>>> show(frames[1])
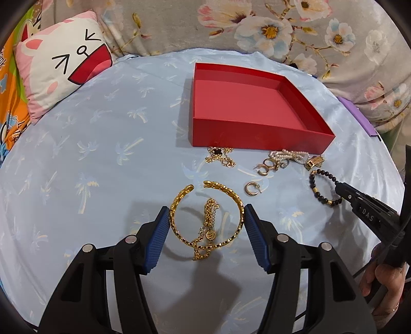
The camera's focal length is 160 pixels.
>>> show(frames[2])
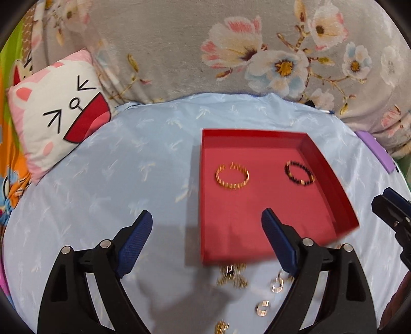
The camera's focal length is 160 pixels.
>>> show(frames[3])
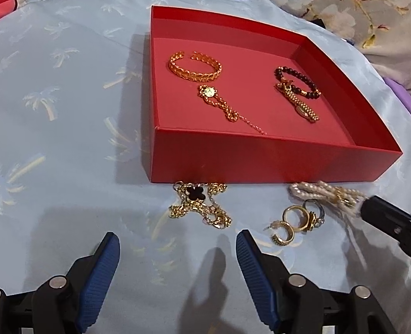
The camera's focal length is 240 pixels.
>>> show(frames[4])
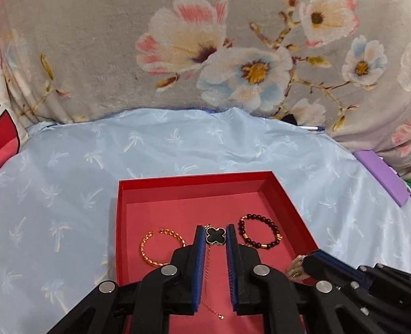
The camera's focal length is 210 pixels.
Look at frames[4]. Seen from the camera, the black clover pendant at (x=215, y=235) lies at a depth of 125 millimetres.
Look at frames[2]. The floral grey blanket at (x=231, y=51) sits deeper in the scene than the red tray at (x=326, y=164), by 127 millimetres.
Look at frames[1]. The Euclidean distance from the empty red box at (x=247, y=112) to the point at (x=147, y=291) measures 315 millimetres.
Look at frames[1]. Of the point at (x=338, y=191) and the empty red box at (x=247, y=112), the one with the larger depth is the empty red box at (x=247, y=112).
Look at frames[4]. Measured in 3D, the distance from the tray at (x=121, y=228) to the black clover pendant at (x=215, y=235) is 159 millimetres.
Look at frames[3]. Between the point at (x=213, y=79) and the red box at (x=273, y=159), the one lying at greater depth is the point at (x=213, y=79).
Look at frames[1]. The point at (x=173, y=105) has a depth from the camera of 279 millimetres.
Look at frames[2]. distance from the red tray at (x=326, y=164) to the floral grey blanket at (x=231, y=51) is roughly 386 millimetres
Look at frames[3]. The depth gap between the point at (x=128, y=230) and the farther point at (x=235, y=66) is 148 millimetres.
